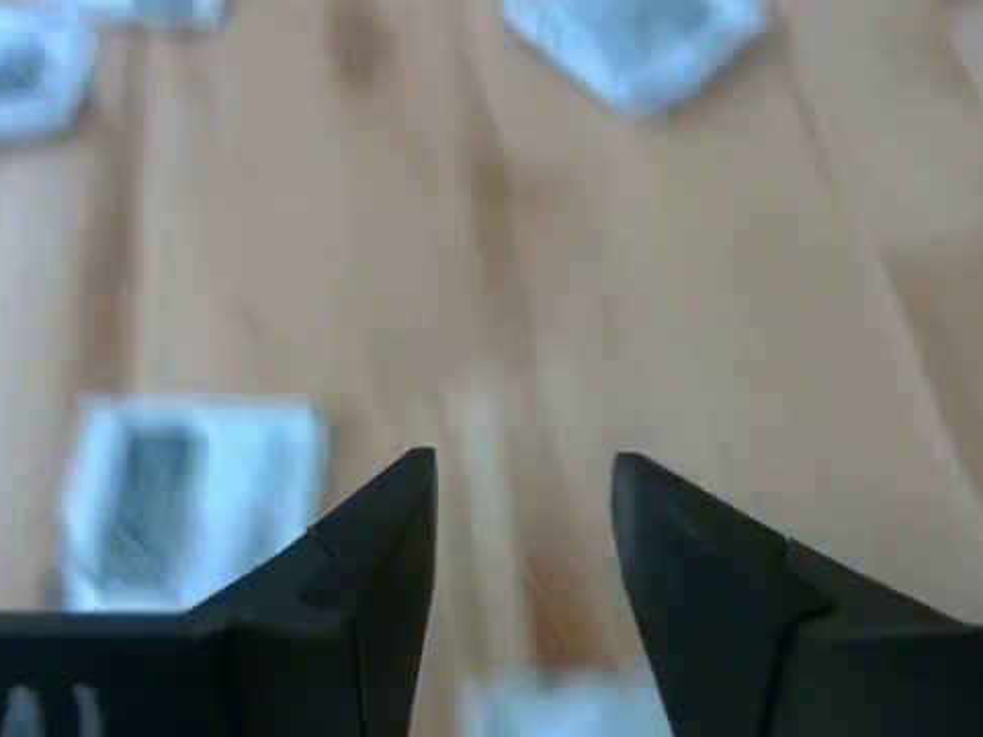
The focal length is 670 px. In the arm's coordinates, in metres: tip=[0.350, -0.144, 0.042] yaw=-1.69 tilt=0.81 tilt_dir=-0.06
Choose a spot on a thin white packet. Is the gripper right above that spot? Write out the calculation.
Thin white packet: at (9, 54)
Going straight down, the gripper lands at: (535, 544)
Offset right in the image ≈ -0.159 m
Offset up in the image ≈ 0.152 m
Image right, in the arm's axes = (cos(yaw), sin(yaw)) = (cos(-1.69), sin(-1.69)) = (-0.119, -0.993)
Image up, in the arm's axes = (-sin(yaw), cos(yaw)) = (0.993, -0.119)
Move = offset right · image right + offset up · image up = -0.159 · (-0.119, -0.993) + 0.152 · (0.993, -0.119) = (0.170, 0.140) m
Goal = tip + move = (0.350, -0.144) + (0.170, 0.140) = (0.520, -0.004) m
Distance to move = √(0.170² + 0.140²) = 0.220 m
Lined up (within 0.02 m)? 0.220 ≥ 0.02, so no
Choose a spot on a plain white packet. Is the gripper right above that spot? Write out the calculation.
Plain white packet: at (642, 50)
Going straight down, the gripper lands at: (535, 544)
Offset right in the image ≈ 0.037 m
Offset up in the image ≈ 0.137 m
Image right, in the arm's axes = (cos(yaw), sin(yaw)) = (cos(-1.69), sin(-1.69)) = (-0.119, -0.993)
Image up, in the arm's axes = (-sin(yaw), cos(yaw)) = (0.993, -0.119)
Move = offset right · image right + offset up · image up = 0.037 · (-0.119, -0.993) + 0.137 · (0.993, -0.119) = (0.132, -0.053) m
Goal = tip + move = (0.350, -0.144) + (0.132, -0.053) = (0.482, -0.197) m
Distance to move = √(0.132² + (-0.053)²) = 0.142 m
Lined up (within 0.02 m)? 0.142 ≥ 0.02, so no
